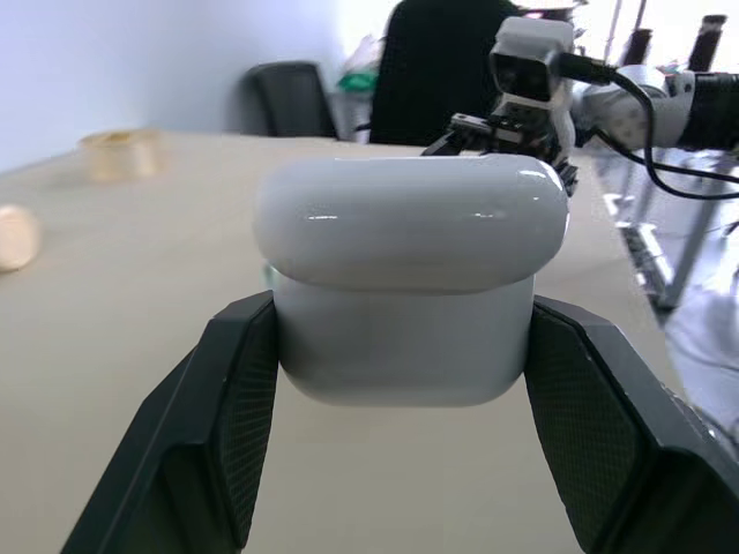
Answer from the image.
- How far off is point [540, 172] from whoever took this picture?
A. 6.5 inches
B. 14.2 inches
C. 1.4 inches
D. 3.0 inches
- D. 3.0 inches
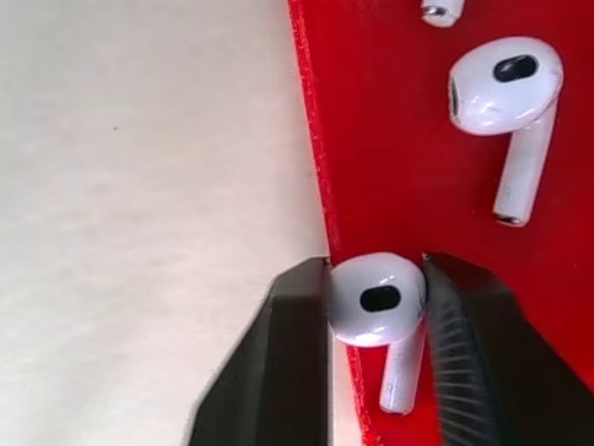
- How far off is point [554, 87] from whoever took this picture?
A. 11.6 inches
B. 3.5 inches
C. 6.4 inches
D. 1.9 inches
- B. 3.5 inches
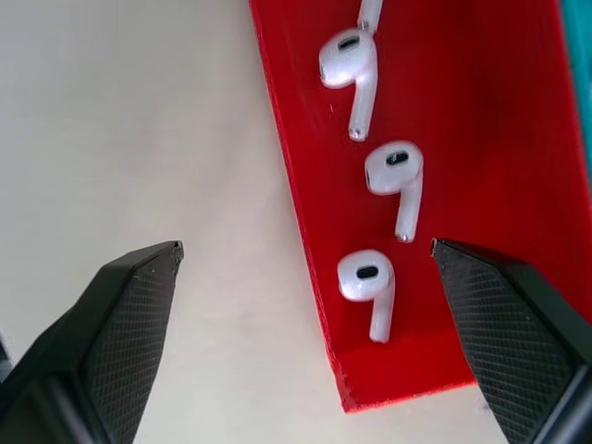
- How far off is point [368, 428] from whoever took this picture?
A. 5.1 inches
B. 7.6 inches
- A. 5.1 inches
